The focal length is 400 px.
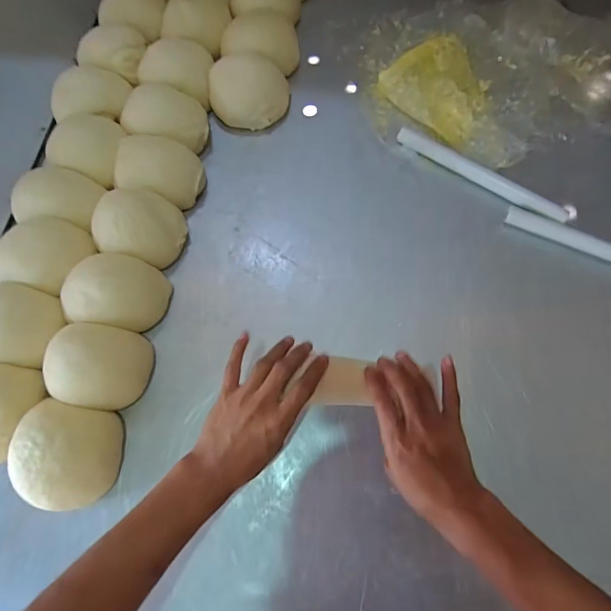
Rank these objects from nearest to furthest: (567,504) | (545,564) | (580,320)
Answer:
(545,564) < (567,504) < (580,320)

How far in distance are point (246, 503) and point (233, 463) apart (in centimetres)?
12.5

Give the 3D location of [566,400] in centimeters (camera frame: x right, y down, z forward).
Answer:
(30.8, 11.2, 47.2)

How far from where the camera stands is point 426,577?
414mm

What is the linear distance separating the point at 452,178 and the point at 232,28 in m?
0.410

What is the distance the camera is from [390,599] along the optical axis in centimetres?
40.9

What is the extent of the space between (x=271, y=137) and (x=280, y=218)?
5.74 inches

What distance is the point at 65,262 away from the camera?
49.9 cm

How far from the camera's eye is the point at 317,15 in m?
0.683

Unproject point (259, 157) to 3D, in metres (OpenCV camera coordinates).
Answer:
(-0.069, -0.221, 0.597)

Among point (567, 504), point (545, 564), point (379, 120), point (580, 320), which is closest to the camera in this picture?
point (545, 564)

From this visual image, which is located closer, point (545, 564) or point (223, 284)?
point (545, 564)

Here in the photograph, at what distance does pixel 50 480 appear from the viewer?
0.407 m

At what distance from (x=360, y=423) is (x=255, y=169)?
0.385 meters

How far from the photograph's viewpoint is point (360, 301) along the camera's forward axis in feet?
1.683

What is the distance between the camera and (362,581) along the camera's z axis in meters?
0.412

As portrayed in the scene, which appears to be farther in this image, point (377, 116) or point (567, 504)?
point (377, 116)

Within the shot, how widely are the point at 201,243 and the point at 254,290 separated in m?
0.101

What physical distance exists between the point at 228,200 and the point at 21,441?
375 mm

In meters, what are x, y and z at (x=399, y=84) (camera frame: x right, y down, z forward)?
(0.142, -0.332, 0.602)

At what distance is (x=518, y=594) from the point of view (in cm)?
29.7

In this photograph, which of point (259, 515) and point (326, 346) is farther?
point (326, 346)

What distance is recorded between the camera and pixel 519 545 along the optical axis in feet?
1.012
